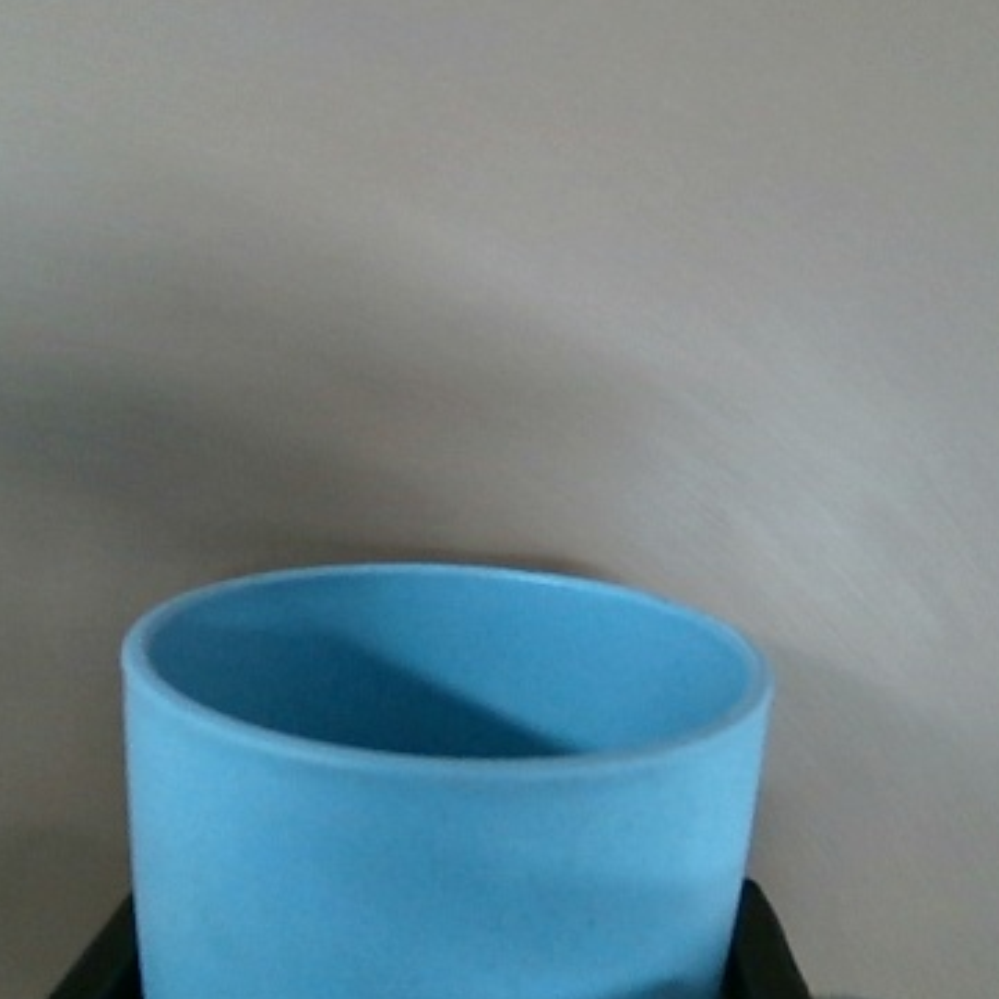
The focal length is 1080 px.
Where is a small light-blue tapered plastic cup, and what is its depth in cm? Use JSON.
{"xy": [444, 801], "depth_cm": 9.9}
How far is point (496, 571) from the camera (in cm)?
16.3
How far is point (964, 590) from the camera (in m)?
0.178
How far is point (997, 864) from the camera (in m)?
0.183
